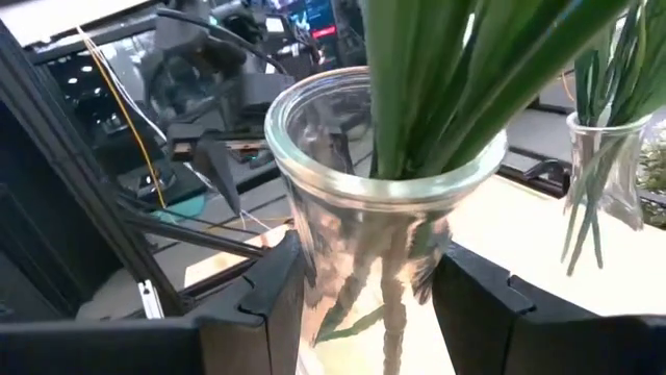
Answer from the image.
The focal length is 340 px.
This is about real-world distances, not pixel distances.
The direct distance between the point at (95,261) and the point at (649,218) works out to 122.2 inches.
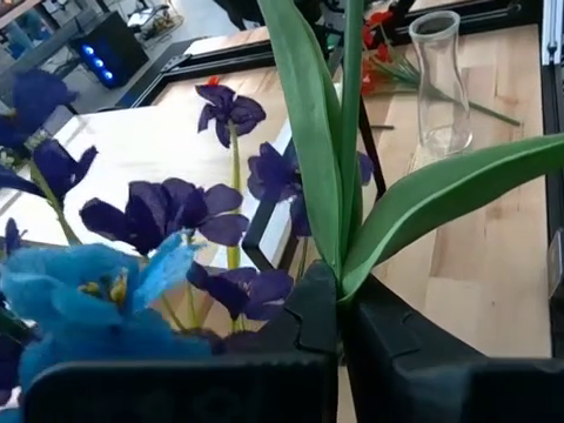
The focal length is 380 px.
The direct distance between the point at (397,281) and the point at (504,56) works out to 14.7 inches.
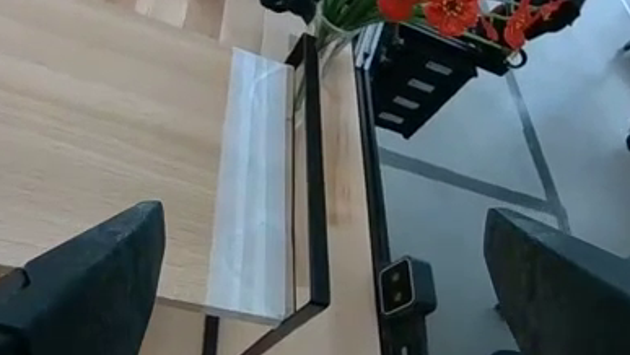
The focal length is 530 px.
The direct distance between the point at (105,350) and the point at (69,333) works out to 0.5 inches.
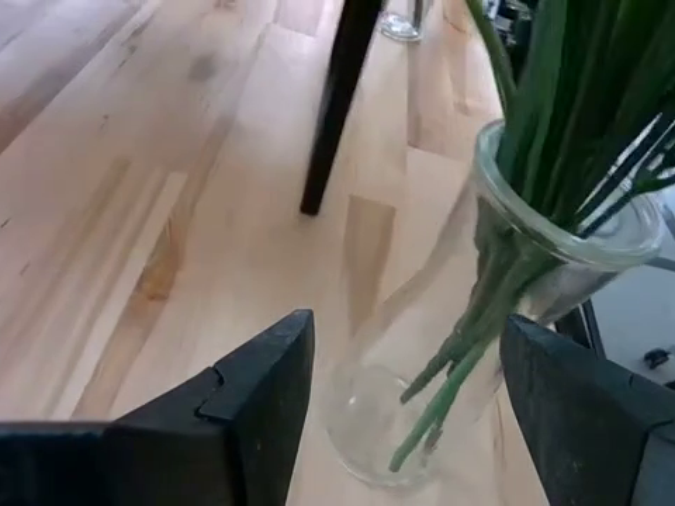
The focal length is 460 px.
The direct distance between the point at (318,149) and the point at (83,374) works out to 5.7 inches.
